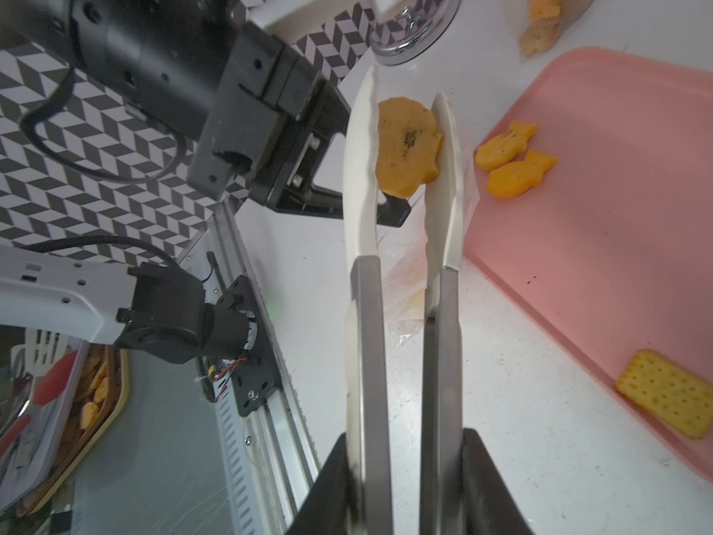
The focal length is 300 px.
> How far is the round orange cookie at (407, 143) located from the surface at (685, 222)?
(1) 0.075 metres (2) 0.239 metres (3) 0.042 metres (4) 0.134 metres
(2)
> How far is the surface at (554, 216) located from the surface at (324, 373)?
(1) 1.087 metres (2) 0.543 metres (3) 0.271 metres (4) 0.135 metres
(3)
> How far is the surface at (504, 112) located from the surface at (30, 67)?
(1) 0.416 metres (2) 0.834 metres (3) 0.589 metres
(3)
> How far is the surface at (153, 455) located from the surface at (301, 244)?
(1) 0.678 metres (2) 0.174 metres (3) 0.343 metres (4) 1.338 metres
(3)
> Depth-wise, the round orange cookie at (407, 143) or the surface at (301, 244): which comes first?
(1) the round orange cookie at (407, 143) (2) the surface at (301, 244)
(1)
